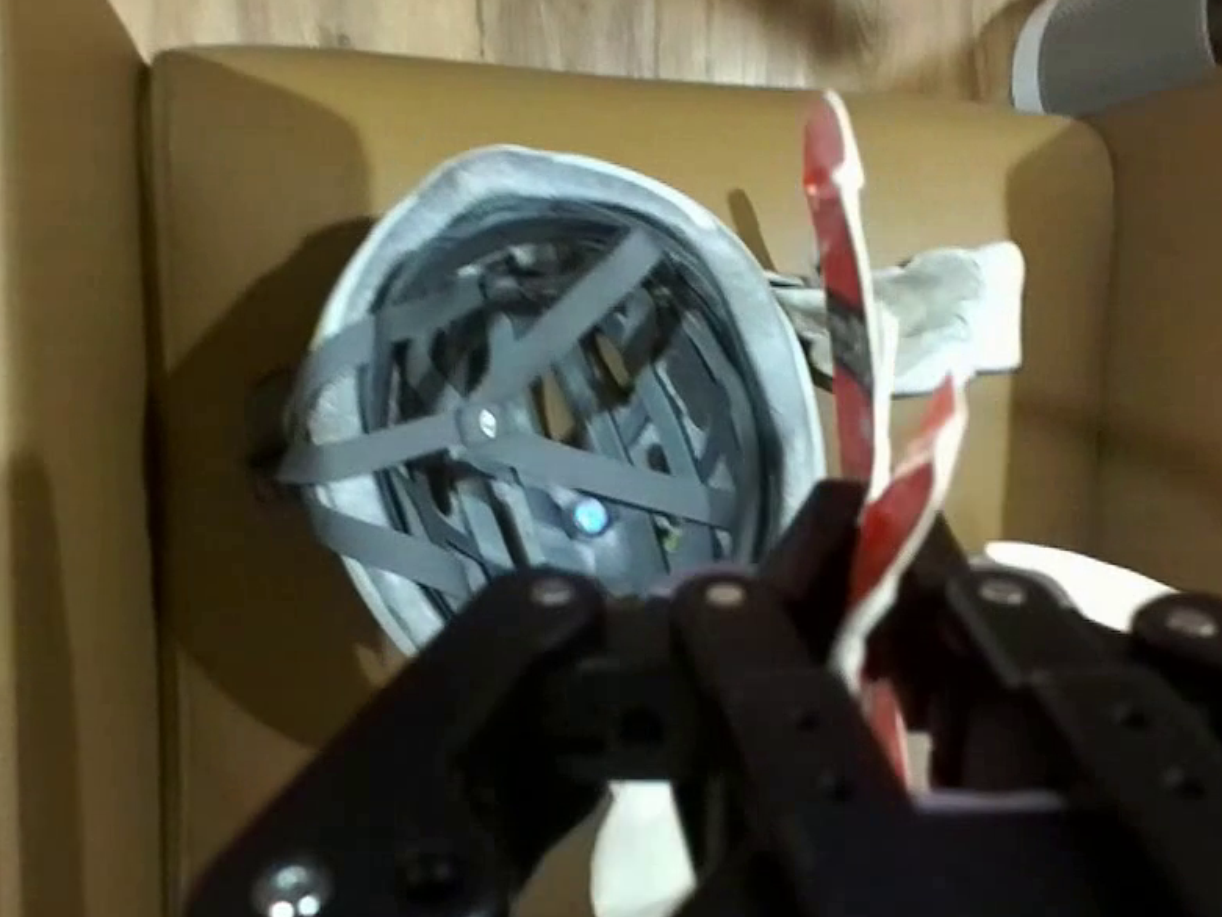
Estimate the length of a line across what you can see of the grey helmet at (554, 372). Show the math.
Real size: about 21.0 cm
Edges: (288, 441), (780, 314)
Size in the image = sqrt((780 - 288)^2 + (441 - 314)^2) = 508 px
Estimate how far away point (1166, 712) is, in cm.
10.0
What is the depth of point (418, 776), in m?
0.097
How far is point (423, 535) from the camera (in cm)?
47.4
